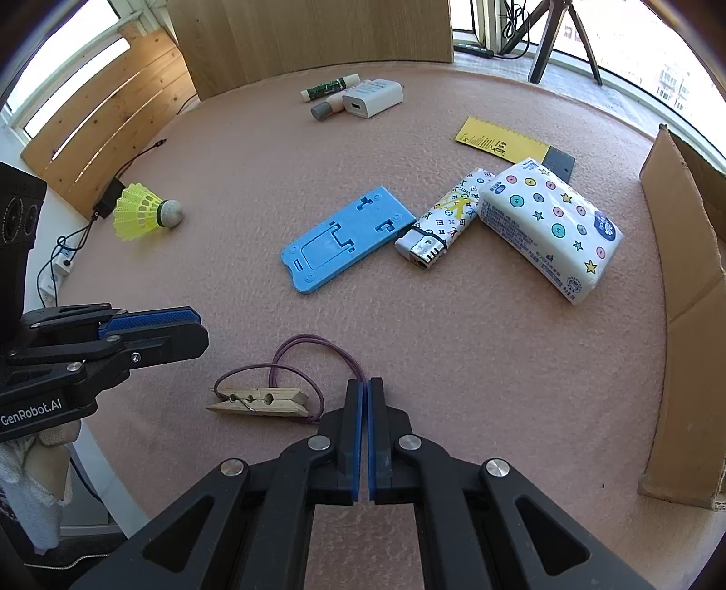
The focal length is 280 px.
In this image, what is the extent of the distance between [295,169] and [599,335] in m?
0.240

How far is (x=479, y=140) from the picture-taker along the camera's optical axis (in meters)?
0.173

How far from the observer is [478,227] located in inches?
5.75

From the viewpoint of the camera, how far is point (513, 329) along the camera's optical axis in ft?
0.402

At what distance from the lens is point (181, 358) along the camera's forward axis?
0.112 m

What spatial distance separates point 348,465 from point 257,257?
145 millimetres

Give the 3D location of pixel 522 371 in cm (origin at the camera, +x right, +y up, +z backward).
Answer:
(7.4, -2.6, -11.5)

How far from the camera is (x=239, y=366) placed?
14.7cm

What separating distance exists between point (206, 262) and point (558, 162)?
281 mm

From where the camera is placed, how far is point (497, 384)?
11.5 cm

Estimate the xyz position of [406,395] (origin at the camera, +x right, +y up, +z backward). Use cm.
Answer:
(1.9, -3.6, -12.3)

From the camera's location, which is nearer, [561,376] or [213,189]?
[561,376]

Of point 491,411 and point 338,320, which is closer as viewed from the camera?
point 491,411

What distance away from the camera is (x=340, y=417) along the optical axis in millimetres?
96

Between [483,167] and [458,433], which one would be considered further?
[483,167]

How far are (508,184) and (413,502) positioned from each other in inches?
5.77

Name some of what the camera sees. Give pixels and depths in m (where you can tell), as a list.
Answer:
- purple band [309, 338]
- clothespin [259, 402]: 0.124 m
- table [454, 363]: 0.124 m
- blue phone stand [345, 238]: 0.155 m

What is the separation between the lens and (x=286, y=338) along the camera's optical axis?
0.481 feet
